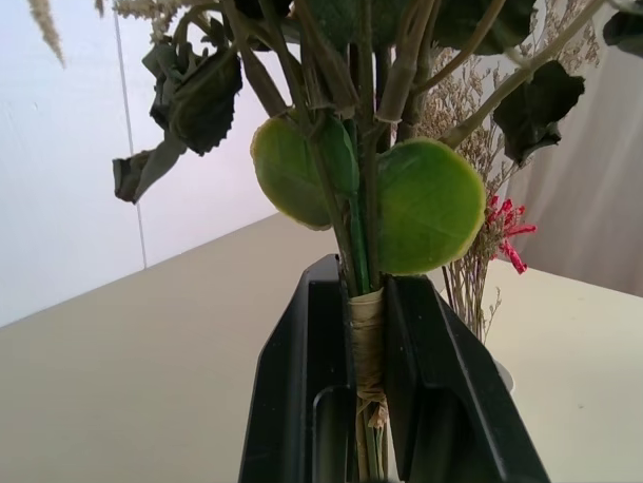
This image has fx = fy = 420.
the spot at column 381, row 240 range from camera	8.4 cm
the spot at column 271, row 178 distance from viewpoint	8.8 cm
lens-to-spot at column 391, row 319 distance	8.2 cm
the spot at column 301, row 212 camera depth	8.9 cm
